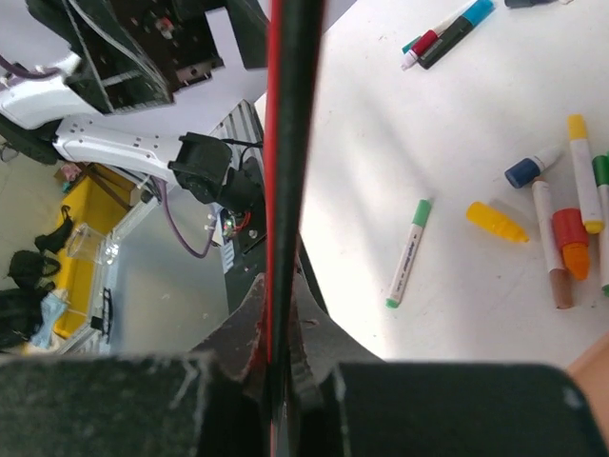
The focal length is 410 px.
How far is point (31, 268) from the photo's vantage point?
2535mm

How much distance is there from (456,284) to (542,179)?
122 mm

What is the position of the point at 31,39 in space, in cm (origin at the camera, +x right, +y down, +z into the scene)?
(-49.2, -34.1, 71.3)

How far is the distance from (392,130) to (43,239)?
2.987 meters

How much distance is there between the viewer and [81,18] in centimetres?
27.8

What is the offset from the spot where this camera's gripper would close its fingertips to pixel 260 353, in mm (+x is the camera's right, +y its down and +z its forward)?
(0, 4, -73)

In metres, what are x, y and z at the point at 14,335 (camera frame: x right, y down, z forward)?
(-1.676, 0.619, 2.268)

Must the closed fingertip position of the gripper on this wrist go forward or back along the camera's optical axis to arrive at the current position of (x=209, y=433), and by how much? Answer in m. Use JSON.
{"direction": "back", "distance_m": 0.115}

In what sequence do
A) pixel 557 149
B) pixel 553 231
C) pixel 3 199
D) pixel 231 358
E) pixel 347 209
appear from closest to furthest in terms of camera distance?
pixel 231 358, pixel 553 231, pixel 557 149, pixel 347 209, pixel 3 199

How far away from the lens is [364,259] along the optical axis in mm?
476

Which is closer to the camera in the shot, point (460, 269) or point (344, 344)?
point (344, 344)

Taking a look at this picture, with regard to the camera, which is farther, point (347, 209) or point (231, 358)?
point (347, 209)

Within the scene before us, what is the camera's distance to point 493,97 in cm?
46.2

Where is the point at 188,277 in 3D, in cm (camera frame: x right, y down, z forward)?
(-20.2, 8.5, 70.6)

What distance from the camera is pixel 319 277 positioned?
0.510 meters

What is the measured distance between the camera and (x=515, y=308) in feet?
1.147

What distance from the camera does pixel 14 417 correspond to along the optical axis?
2.9 centimetres

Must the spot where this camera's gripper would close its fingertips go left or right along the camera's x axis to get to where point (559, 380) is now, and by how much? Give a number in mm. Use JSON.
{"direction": "right", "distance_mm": 29}

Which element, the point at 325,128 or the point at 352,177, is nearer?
the point at 352,177

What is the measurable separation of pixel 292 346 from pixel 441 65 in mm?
541

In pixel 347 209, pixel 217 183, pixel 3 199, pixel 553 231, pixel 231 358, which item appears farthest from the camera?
pixel 3 199

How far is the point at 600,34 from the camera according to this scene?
0.412 meters

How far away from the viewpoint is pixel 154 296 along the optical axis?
75.7 cm

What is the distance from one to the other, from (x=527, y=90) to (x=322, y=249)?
0.936ft

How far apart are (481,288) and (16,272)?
293.7 cm

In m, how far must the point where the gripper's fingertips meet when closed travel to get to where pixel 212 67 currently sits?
0.273

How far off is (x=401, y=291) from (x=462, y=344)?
0.080 m
